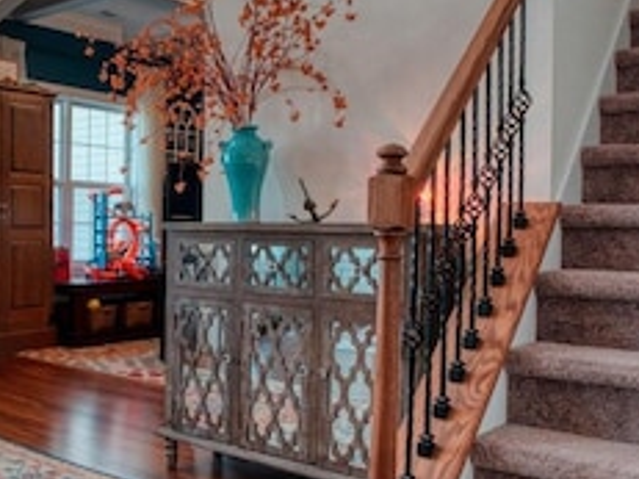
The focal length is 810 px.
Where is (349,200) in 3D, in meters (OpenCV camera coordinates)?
(0.09, -0.15, 3.24)

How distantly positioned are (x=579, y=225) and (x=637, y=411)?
0.69 m

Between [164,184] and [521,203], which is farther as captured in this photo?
[164,184]

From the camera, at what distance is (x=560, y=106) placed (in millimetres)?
2859

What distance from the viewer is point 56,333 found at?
604 centimetres

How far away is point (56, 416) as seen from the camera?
378 cm

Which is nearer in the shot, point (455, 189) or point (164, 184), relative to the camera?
point (455, 189)

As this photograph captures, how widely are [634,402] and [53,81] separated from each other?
579cm

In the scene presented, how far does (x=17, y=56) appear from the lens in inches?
237

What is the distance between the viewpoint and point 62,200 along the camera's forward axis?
23.2ft

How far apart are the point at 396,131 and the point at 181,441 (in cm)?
143

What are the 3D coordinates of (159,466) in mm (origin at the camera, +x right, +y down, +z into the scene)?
(-637, 900, 3120)

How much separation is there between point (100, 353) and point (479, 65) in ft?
14.0

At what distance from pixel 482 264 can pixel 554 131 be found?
0.50m

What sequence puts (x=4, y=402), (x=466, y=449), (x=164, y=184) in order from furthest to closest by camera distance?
1. (x=164, y=184)
2. (x=4, y=402)
3. (x=466, y=449)

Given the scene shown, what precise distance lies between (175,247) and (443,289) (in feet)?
3.60

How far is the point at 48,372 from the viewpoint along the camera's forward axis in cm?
496

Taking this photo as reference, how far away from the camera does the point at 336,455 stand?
2.71 metres

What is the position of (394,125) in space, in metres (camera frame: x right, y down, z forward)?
(0.24, -0.42, 3.17)

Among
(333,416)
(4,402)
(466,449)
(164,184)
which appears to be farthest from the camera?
(164,184)

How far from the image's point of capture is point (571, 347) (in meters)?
2.54

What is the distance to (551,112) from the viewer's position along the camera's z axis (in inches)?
111

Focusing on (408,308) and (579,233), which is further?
(579,233)
